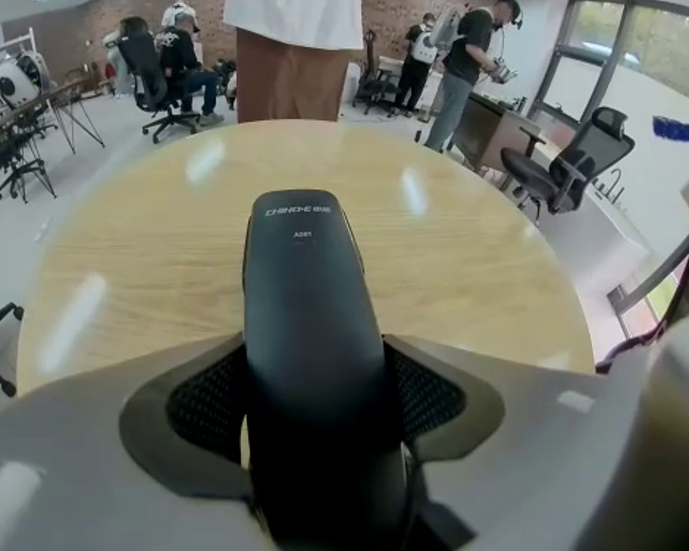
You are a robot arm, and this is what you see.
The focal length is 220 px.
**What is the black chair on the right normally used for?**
It is normally used for sitting on, such as at a desk.

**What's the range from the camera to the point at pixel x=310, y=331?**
10.3 cm from the camera.

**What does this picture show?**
A wide-angle view over a round, light wood-coloured tabletop in a bright room with office chairs and several people, with a dark device in the foreground.

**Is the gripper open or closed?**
The gripper looks open, with its two jaws spread apart on either side.

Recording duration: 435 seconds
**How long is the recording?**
435 seconds

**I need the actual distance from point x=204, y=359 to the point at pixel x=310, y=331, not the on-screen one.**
Close to 4.8 cm.

